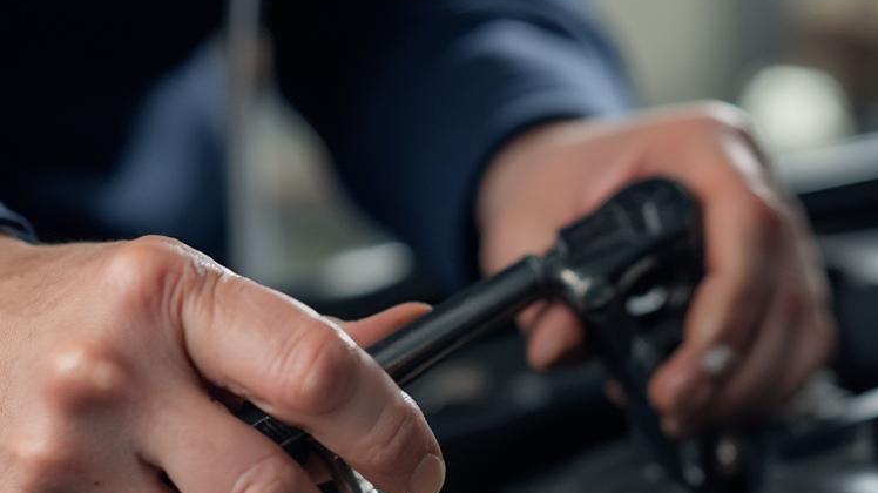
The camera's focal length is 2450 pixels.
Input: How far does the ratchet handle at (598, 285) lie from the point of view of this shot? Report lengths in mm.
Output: Roughly 965 mm from the viewpoint.
